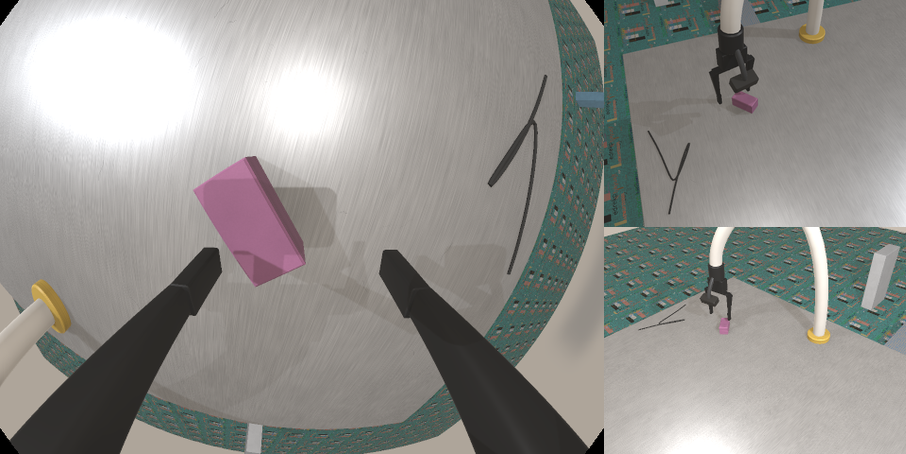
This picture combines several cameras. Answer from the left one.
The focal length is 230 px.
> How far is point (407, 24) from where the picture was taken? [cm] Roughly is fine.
11 cm
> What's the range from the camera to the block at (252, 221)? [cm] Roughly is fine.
12 cm
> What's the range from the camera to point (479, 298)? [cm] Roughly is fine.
19 cm
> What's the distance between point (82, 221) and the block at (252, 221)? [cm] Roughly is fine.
19 cm
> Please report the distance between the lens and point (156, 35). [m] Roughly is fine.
0.10 m
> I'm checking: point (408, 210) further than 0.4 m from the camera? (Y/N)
N
